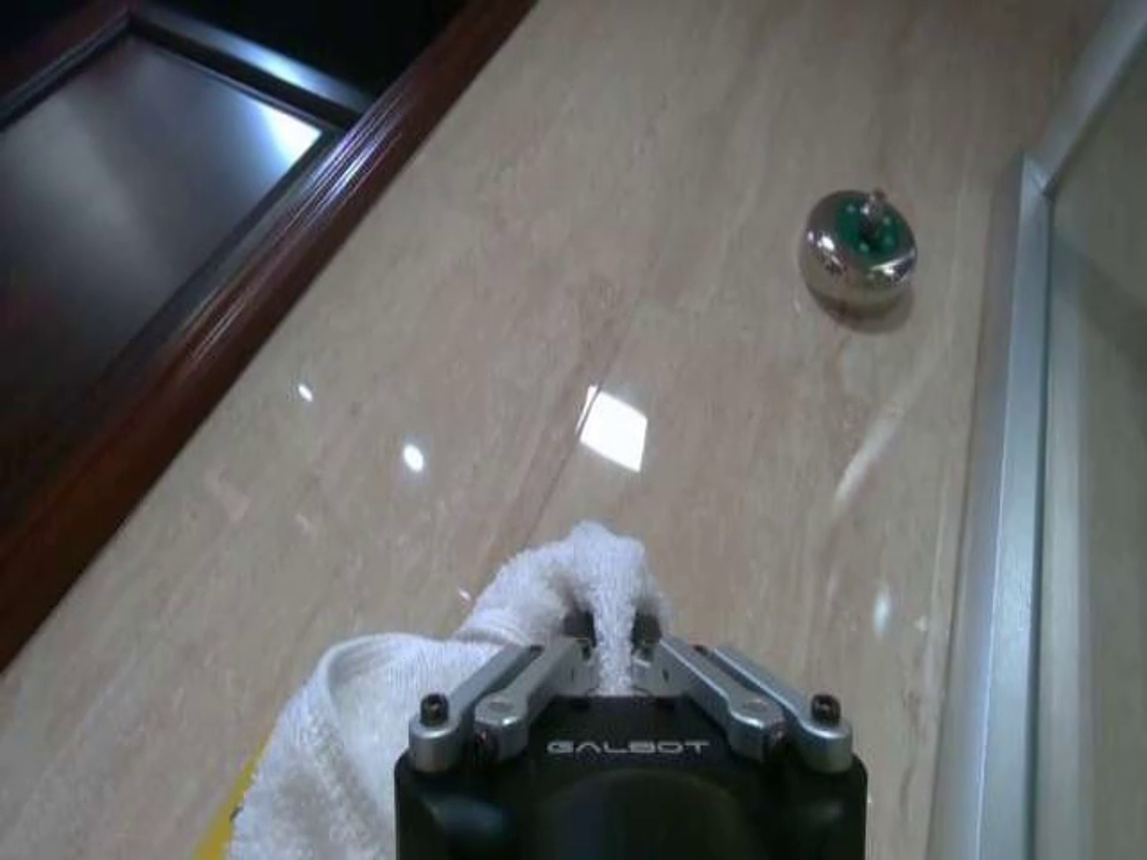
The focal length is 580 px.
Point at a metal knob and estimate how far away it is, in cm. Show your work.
Pixel: (857, 242)
Opposite edges: (800, 251), (916, 251)
Apparent span = 916 - 800 = 116 px
Physical span ≈ 9.1 cm
Depth = focal length * physical span / apparent span = 580 * 9.1 / 116 = 45.5 cm
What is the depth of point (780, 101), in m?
0.60
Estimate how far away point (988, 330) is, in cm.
45.1
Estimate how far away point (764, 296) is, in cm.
47.7
